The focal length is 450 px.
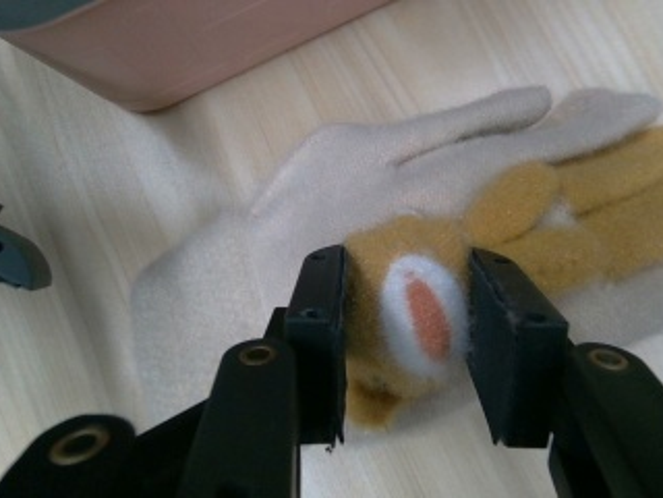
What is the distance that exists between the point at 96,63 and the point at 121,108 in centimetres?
5.8

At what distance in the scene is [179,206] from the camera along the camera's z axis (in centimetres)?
19.5

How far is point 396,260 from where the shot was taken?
0.082 m

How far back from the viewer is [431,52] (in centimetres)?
18.9

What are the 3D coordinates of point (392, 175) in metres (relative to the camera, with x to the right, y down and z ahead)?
(0.015, -0.018, 0.109)

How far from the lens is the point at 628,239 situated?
0.090m

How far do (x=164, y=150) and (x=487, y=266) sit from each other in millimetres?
163

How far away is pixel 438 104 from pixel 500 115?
0.229 ft

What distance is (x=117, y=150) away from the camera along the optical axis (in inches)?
7.96

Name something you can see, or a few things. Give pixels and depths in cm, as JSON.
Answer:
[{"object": "tan fuzzy glove", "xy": [585, 196], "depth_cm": 9.4}, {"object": "cream glove", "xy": [264, 258], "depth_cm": 12.9}]

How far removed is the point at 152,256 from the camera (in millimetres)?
195

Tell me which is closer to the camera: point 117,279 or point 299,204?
point 299,204

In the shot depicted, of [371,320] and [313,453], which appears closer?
[371,320]

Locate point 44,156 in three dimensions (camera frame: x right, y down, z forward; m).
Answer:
(-0.127, -0.041, 0.206)

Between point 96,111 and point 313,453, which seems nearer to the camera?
point 313,453

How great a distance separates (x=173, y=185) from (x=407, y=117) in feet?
0.341

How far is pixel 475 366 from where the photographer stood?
80mm

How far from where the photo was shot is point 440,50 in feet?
0.618
